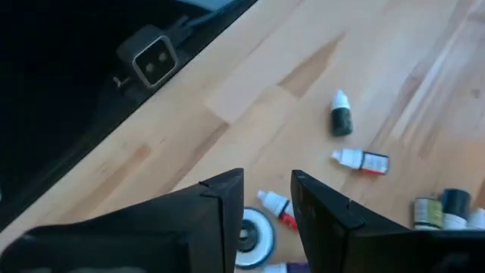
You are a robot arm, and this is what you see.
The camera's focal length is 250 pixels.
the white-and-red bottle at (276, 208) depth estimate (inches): 8.3
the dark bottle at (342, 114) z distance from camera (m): 0.243
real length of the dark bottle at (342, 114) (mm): 50
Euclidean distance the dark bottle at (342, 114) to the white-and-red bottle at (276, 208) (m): 0.112
